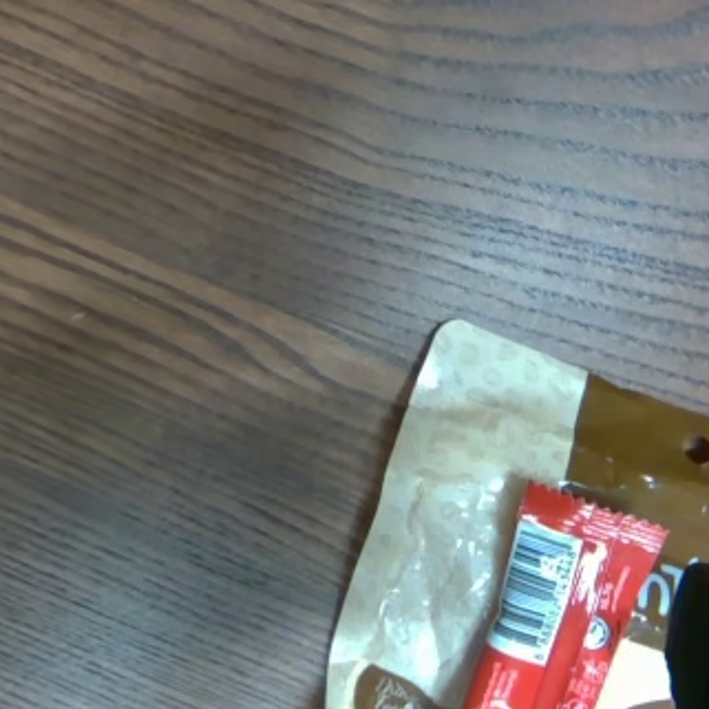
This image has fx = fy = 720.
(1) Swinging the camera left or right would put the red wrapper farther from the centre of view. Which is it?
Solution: left
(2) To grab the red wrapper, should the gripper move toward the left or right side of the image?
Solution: right
